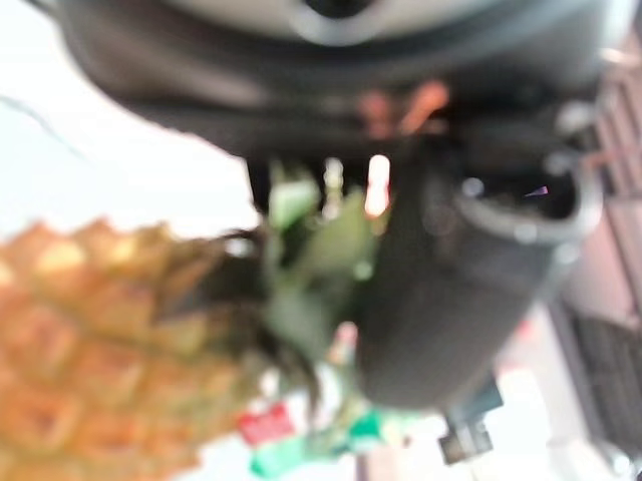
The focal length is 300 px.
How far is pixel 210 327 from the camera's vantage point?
8.8cm

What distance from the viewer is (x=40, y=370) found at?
69mm

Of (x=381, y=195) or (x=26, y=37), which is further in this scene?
(x=26, y=37)

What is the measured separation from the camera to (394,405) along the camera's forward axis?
0.081 metres

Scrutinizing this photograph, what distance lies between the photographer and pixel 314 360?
0.298 feet

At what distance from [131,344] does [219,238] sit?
0.037 m

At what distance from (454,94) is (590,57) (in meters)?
0.019

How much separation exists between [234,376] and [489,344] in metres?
0.071

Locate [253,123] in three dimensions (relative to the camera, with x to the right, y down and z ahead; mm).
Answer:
(-16, -26, 61)

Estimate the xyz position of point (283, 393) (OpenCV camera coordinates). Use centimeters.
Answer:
(-1.6, 4.4, 9.6)

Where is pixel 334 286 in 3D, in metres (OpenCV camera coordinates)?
(0.000, 0.009, 0.084)

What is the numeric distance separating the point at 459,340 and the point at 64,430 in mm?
95

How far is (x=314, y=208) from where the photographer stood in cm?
9.3

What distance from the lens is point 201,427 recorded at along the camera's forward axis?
0.300ft

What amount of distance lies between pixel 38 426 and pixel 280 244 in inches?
2.78

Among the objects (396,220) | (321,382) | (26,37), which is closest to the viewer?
(396,220)

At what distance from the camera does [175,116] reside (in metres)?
0.061

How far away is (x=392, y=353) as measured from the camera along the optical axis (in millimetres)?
71

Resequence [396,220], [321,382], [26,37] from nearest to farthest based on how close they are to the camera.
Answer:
[396,220], [321,382], [26,37]

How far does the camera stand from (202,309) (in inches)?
3.35

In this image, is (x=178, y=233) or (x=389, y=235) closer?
(x=389, y=235)

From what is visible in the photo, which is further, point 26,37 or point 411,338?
point 26,37
